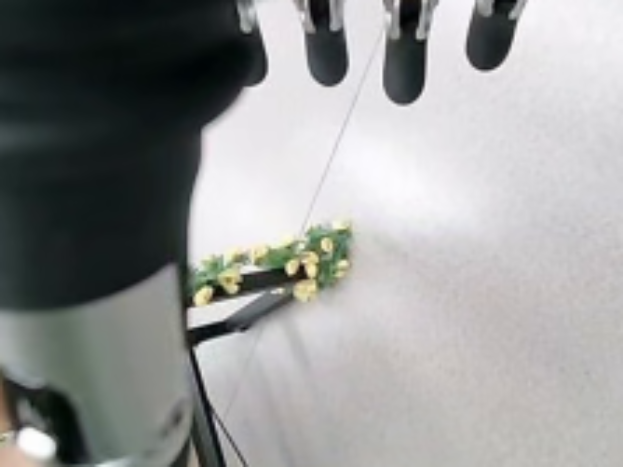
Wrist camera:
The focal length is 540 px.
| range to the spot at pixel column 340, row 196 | 921 mm. |
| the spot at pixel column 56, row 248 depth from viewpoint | 62 mm. |
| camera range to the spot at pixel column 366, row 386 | 883 mm. |
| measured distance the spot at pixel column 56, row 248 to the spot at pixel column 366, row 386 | 863 mm. |
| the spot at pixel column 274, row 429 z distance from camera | 1035 mm. |
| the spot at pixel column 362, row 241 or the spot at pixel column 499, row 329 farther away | The spot at pixel column 362, row 241. |
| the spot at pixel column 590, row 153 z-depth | 641 mm. |
